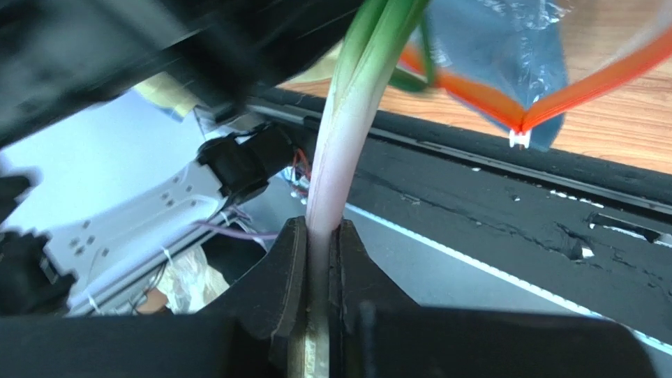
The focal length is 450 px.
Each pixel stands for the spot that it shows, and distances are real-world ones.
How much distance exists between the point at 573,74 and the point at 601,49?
0.077ft

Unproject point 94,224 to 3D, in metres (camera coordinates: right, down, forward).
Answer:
(-0.246, 0.036, 0.446)

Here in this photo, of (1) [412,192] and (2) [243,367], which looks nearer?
(2) [243,367]

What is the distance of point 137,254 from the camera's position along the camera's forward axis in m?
0.472

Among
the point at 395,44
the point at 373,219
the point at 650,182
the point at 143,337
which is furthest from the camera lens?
the point at 373,219

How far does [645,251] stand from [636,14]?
179 millimetres

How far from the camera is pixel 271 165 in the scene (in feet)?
1.992

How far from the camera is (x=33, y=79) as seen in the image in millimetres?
139

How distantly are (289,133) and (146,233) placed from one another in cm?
24.3

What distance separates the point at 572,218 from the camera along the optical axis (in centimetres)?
37.9

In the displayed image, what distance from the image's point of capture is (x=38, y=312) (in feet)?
0.109

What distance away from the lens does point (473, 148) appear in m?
0.421

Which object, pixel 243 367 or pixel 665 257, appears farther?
pixel 665 257

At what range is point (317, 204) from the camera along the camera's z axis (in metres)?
0.122

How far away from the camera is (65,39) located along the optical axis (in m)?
0.128

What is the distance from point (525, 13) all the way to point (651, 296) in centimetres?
24.5

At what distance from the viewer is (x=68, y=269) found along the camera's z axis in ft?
1.364

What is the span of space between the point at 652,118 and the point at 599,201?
0.082 meters

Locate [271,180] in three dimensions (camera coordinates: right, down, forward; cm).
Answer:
(-10.8, -1.4, 73.9)

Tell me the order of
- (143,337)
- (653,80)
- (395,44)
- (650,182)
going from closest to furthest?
(143,337) < (395,44) < (653,80) < (650,182)

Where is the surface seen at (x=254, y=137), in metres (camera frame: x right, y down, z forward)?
(-0.114, -0.072, 0.617)

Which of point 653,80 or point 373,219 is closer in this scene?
point 653,80

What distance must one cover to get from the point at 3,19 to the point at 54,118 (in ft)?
0.138
